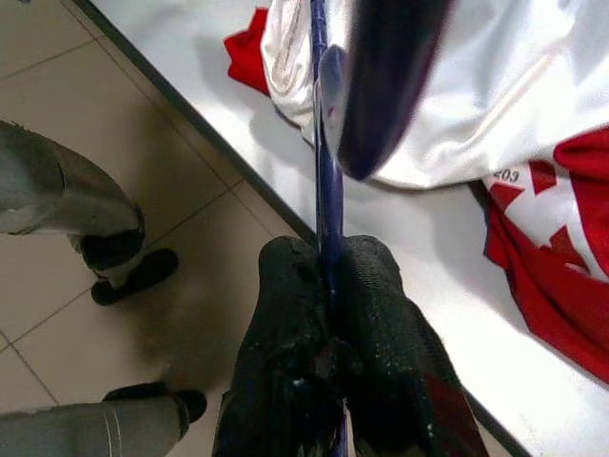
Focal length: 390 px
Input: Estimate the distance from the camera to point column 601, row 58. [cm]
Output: 15.8 centimeters.
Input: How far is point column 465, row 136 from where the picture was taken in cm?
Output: 18.2 centimeters.
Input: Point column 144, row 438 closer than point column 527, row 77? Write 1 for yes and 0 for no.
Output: 0
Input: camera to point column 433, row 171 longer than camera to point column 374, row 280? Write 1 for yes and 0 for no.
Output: 1
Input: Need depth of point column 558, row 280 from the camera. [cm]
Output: 19.1 centimeters.
